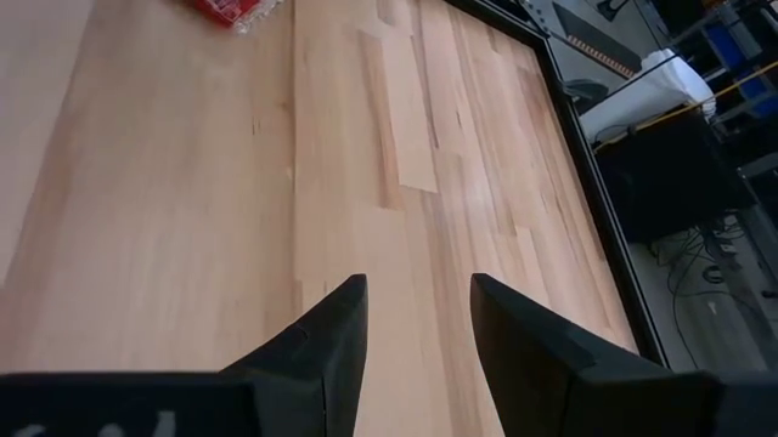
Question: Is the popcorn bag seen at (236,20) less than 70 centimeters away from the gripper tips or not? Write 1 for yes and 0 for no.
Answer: 1

